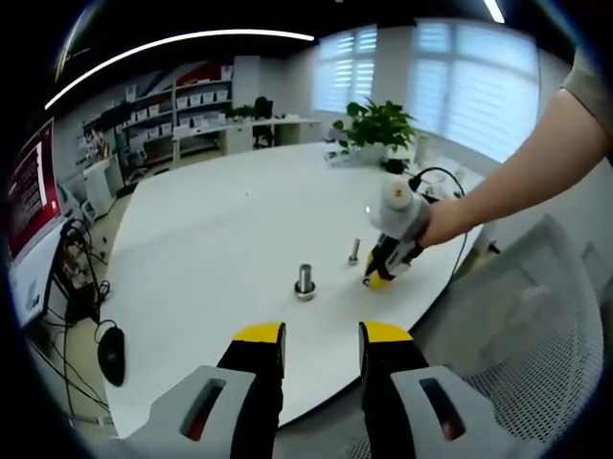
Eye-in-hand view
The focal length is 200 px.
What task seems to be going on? Handling bolts with hand-held grippers
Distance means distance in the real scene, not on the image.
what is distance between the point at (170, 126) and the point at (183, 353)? approx. 19.0ft
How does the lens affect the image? The wide-angle lens bends straight lines and darkens the corners.
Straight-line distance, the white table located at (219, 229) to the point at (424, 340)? approx. 1.7ft
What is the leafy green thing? It is a potted plant.
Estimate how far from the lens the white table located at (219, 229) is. approx. 1.6ft
